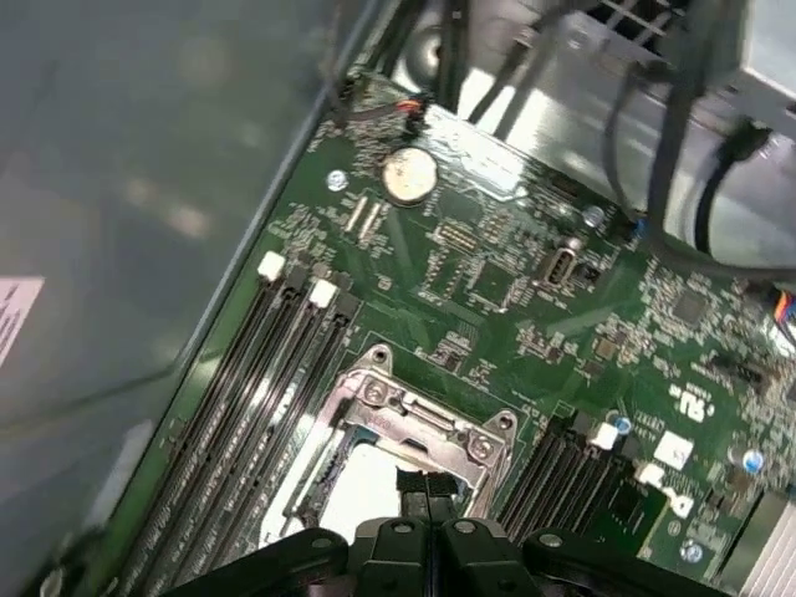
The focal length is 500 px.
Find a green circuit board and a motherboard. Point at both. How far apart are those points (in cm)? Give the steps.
Green circuit board: pixel (631, 338), depth: about 19.7 cm
Motherboard: pixel (443, 307), depth: about 19.5 cm
Offset in the image plane: about 7.7 cm
Depth offset = 19.7 - 19.5 = 0.2 cm
Total distance = sqrt(offset in the image plane^2 + depth offset^2) = sqrt(7.7^2 + 0.2^2) = 7.7 cm
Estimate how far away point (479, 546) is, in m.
0.100
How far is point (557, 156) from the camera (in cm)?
20.7
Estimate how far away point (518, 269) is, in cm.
19.5
